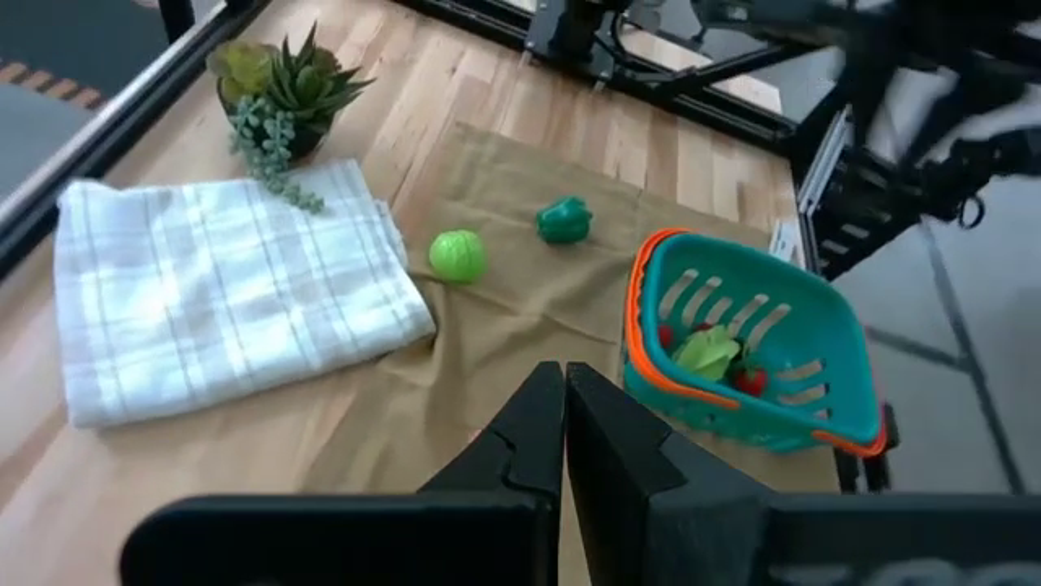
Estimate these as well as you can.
Q1. Was the camera aimed too far right to have the white towel at <230, 293> centred?
a) yes
b) no
A1. a

Q2. When resizing the outline of the white towel at <230, 293> to match the green ball, would a scale factor above 1 be an error?
a) yes
b) no
A2. a

Q3. If the length of the green ball is found by multiplying the length of the white towel at <230, 293> by some factor, would a factor smaller than 1 be wrong?
a) no
b) yes
A3. a

